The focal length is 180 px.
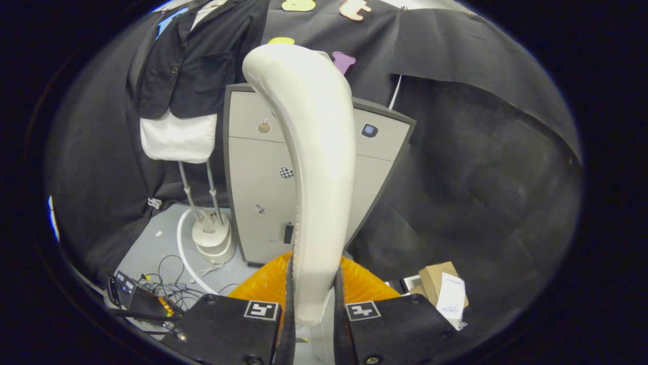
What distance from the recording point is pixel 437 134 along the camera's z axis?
2.411ft

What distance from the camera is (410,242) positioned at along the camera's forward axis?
913 mm

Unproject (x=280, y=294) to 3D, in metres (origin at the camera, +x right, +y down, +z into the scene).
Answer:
(-0.022, 0.070, 0.078)

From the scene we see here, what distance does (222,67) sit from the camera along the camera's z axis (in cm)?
36.0

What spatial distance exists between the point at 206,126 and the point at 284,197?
375 mm

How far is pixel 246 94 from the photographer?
37.6 cm

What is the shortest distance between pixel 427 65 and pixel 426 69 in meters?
0.029

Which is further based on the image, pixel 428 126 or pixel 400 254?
pixel 400 254

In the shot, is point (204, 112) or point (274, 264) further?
point (204, 112)

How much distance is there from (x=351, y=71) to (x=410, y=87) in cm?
37.1

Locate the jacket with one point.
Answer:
(199,56)

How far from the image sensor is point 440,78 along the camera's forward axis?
55.3 cm

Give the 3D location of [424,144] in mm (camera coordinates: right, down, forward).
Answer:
(533, -229, 834)

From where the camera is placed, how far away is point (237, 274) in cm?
86.2

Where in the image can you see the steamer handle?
[312,163]

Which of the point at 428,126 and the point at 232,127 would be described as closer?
the point at 232,127

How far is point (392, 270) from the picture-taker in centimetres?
100.5

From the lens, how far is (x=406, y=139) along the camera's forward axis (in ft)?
1.642

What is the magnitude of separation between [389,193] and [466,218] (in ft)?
1.888
